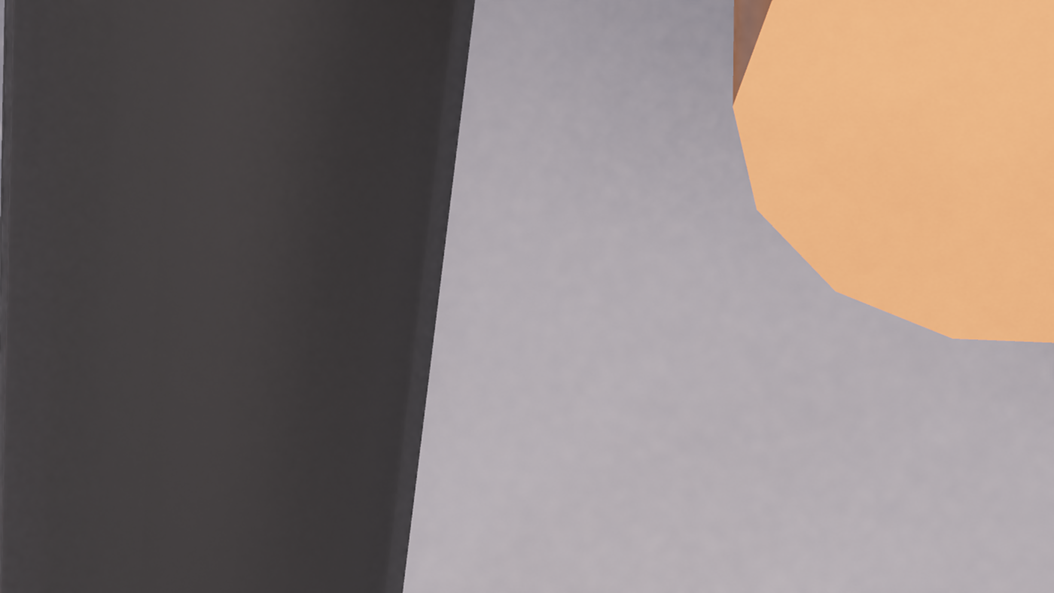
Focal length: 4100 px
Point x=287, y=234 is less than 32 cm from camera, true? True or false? False.
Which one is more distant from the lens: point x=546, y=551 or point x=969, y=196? Point x=546, y=551.
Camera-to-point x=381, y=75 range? About 69.2 cm.
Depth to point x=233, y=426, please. About 73.9 cm.
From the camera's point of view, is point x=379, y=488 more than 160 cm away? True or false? False.
